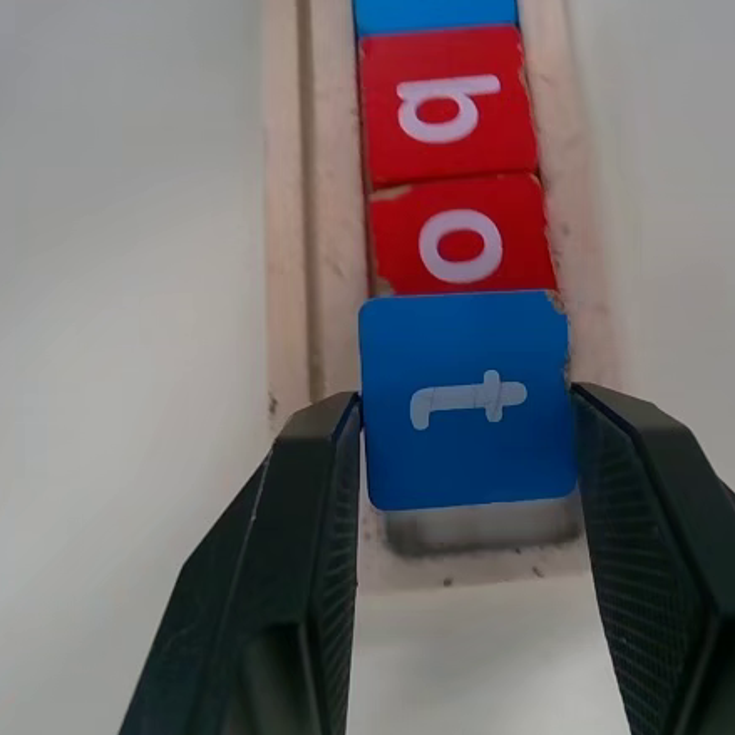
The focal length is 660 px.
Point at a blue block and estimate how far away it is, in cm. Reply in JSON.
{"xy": [479, 439], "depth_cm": 9.6}
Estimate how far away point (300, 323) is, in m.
0.115
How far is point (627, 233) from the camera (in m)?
0.128
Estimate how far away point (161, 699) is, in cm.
5.4
